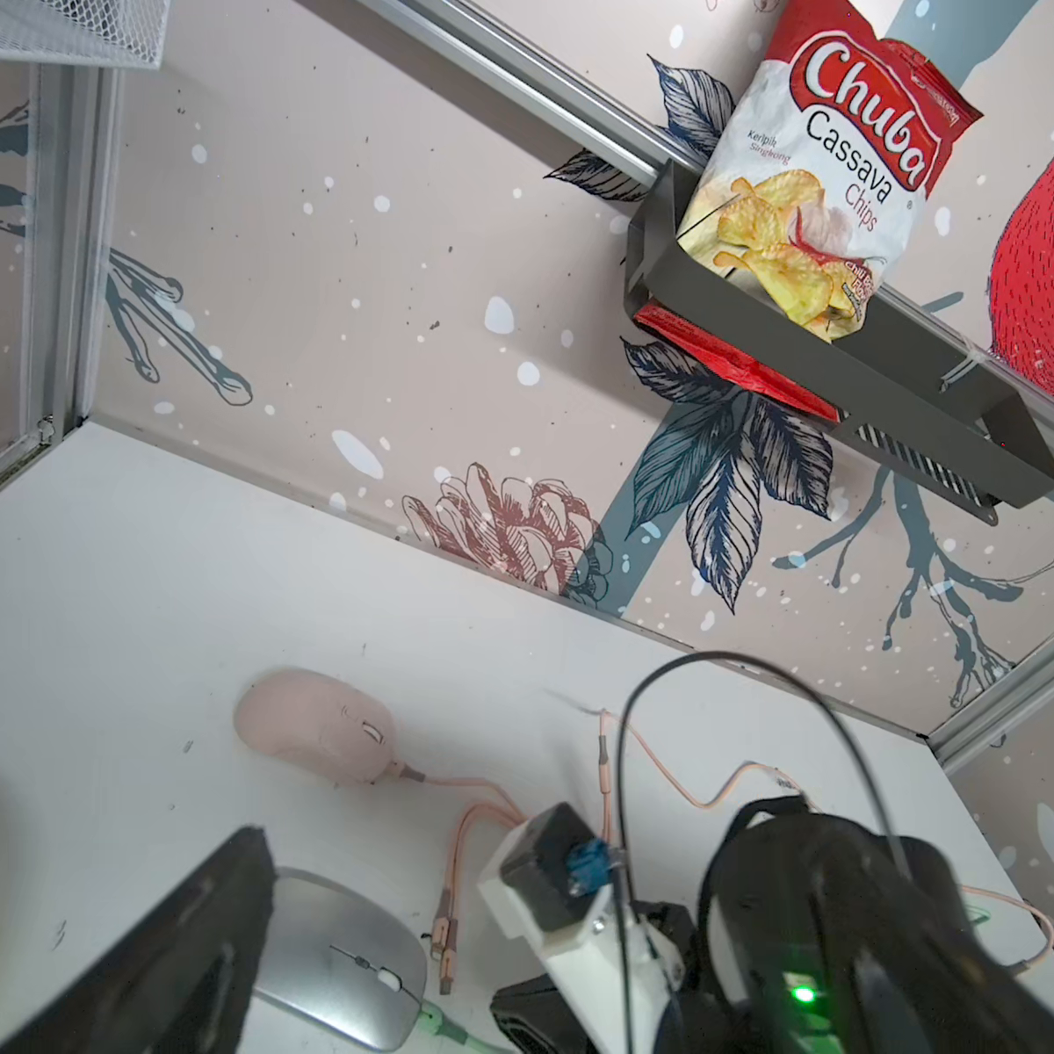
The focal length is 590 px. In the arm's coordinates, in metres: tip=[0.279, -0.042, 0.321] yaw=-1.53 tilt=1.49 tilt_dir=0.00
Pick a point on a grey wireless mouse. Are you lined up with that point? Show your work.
Grey wireless mouse: pixel (339, 956)
Where the gripper would land, going straight down: below the picture
Gap right in the picture ≈ 0.033 m
Gap up in the picture ≈ 0.110 m
Picture right, in the arm's axes = (cos(yaw), sin(yaw)) = (cos(-1.53), sin(-1.53)) = (0.041, -0.999)
Picture up, in the arm's axes = (-sin(yaw), cos(yaw)) = (0.999, 0.041)
Move = gap right × picture right + gap up × picture up = 0.033 × (0.041, -0.999) + 0.110 × (0.999, 0.041) = (0.111, -0.028) m
Target = tip + move = (0.279, -0.042) + (0.111, -0.028) = (0.390, -0.070) m
Distance to move = √(0.111² + (-0.028)²) = 0.114 m
Lined up (within 0.02 m)? 0.114 ≥ 0.02, so no
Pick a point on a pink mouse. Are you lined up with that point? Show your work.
Pink mouse: pixel (309, 718)
Where the gripper would land, going straight down: below the picture
Gap right in the picture ≈ -0.031 m
Gap up in the picture ≈ 0.220 m
Picture right, in the arm's axes = (cos(yaw), sin(yaw)) = (cos(-1.53), sin(-1.53)) = (0.041, -0.999)
Picture up, in the arm's axes = (-sin(yaw), cos(yaw)) = (0.999, 0.041)
Move = gap right × picture right + gap up × picture up = -0.031 × (0.041, -0.999) + 0.220 × (0.999, 0.041) = (0.219, 0.040) m
Target = tip + move = (0.279, -0.042) + (0.219, 0.040) = (0.498, -0.002) m
Distance to move = √(0.219² + 0.040²) = 0.223 m
Lined up (within 0.02 m)? 0.223 ≥ 0.02, so no
